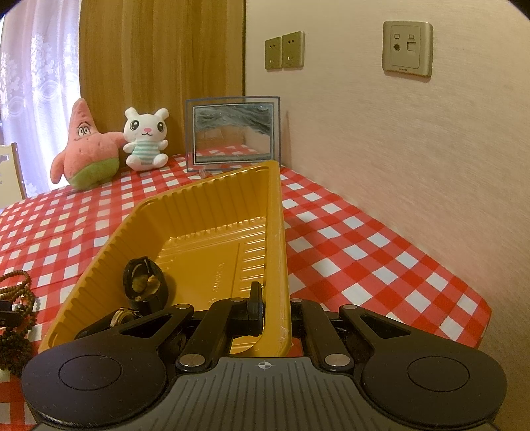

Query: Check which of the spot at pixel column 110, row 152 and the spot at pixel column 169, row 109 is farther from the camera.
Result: the spot at pixel column 169, row 109
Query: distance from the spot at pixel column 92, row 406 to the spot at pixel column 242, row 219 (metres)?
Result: approximately 0.279m
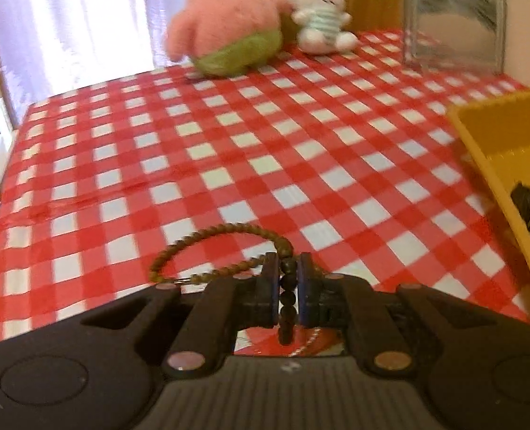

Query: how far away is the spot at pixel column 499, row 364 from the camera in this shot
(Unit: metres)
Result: approximately 0.053m
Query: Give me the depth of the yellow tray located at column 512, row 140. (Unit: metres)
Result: approximately 0.334m
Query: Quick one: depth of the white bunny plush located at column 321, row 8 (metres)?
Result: approximately 0.518m
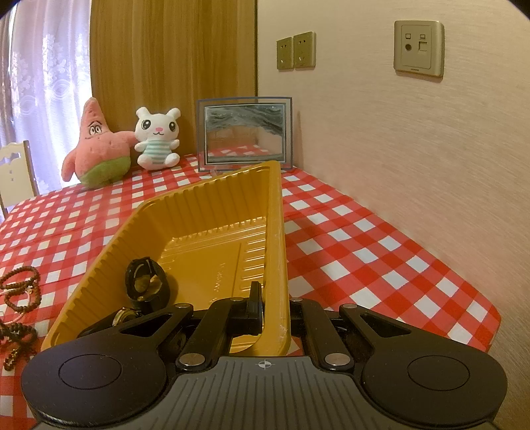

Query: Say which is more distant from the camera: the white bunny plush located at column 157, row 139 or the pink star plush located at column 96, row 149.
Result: the white bunny plush
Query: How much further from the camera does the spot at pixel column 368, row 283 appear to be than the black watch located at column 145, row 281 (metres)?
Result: approximately 0.049m
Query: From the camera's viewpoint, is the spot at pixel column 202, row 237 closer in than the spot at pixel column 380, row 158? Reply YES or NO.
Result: YES
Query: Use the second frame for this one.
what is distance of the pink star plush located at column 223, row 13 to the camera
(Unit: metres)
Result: approximately 0.444m
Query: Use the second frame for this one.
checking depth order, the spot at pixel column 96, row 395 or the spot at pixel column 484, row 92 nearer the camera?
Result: the spot at pixel column 96, row 395
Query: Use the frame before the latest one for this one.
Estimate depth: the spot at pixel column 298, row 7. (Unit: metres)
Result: approximately 0.520m
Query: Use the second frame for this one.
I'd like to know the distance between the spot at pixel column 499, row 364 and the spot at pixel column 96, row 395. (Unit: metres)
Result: approximately 0.074m
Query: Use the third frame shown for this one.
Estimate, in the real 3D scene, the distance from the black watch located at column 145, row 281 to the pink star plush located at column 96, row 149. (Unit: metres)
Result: approximately 0.468m
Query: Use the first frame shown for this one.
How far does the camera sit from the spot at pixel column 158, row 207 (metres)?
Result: approximately 0.302m
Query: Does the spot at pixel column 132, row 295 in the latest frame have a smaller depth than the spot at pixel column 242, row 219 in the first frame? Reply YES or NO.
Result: YES
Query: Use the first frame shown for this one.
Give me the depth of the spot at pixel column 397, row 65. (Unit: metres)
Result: approximately 0.261m
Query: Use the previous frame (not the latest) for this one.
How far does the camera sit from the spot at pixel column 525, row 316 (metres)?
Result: approximately 0.218m
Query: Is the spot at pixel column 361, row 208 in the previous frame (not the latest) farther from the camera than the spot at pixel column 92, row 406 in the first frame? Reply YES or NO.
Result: YES
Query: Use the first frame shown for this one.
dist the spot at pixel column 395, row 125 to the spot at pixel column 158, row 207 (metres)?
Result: approximately 0.357m
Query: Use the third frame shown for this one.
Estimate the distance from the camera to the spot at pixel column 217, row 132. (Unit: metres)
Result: approximately 0.531m
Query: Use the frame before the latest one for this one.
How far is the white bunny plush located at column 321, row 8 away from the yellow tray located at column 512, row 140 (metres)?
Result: approximately 0.380m
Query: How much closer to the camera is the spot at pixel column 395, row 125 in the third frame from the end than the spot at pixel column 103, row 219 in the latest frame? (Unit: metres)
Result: 0.104m
